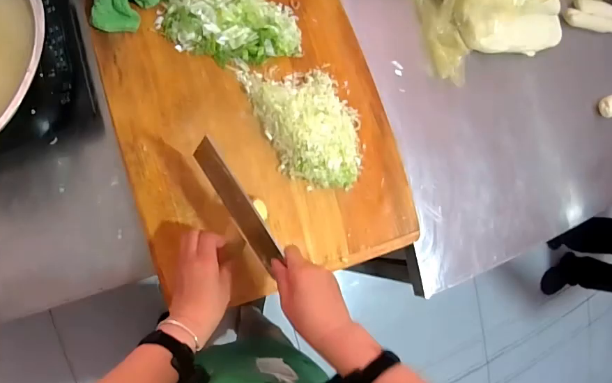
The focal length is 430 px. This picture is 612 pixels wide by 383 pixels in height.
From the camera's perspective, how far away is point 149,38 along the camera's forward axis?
63.2 centimetres

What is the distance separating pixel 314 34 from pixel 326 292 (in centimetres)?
43.8

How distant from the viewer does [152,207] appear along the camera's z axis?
0.60 metres

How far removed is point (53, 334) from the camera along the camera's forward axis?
1205mm

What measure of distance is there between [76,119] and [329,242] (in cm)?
44.9

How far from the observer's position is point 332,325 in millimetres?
471

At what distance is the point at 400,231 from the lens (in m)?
0.70

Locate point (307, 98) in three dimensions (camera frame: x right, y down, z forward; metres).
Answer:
(0.004, -0.145, 0.661)

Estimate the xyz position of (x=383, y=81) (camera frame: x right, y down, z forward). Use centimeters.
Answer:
(15.0, -20.7, 78.6)

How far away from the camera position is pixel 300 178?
670 mm

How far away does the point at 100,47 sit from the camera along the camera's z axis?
1.983ft

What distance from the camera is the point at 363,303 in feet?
4.93

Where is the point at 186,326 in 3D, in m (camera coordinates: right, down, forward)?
(-0.142, 0.162, 0.484)

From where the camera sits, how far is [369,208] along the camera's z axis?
2.299ft

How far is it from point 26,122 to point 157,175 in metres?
0.22

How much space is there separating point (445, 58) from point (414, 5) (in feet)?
0.42
